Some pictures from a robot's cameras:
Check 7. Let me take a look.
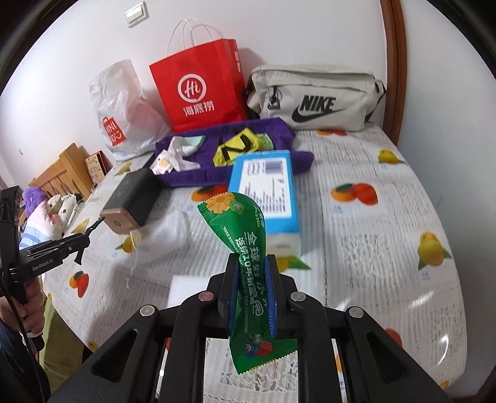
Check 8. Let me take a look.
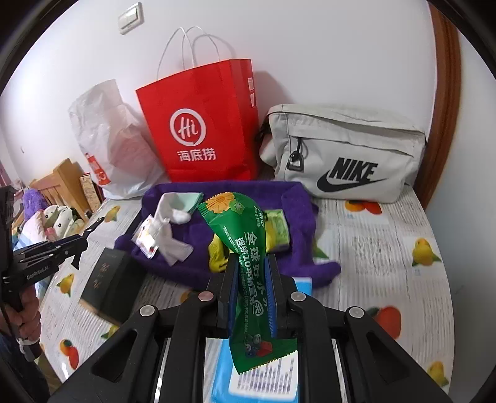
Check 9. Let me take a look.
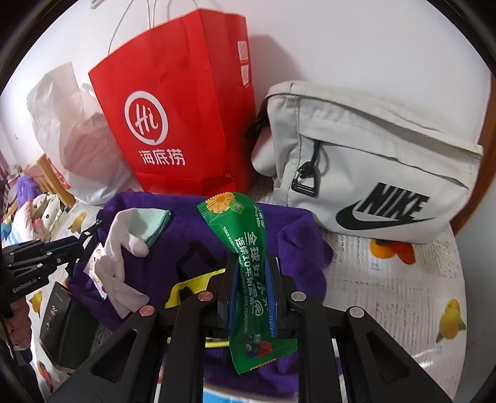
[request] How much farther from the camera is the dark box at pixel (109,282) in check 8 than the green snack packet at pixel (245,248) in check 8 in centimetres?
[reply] 10.1
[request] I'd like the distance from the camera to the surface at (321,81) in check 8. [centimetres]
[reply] 33.3
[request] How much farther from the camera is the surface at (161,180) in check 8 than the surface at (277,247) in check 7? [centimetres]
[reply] 25.5
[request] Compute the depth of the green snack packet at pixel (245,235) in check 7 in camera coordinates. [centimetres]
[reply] 11.6
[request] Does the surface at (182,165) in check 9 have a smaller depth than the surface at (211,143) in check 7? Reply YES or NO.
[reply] YES
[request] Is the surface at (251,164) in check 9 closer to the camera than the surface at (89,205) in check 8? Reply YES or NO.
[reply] YES
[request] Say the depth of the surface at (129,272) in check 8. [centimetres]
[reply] 24.7
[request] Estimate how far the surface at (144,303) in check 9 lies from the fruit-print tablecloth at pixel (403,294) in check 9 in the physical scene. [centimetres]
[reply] 33.3
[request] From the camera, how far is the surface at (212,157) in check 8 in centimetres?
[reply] 38.3
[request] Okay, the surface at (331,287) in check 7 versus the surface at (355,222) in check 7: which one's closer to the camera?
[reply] surface at (331,287) in check 7
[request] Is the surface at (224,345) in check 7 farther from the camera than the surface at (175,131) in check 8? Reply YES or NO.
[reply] NO
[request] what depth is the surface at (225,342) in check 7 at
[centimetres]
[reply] 17.2
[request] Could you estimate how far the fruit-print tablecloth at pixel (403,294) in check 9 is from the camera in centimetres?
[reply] 17.0
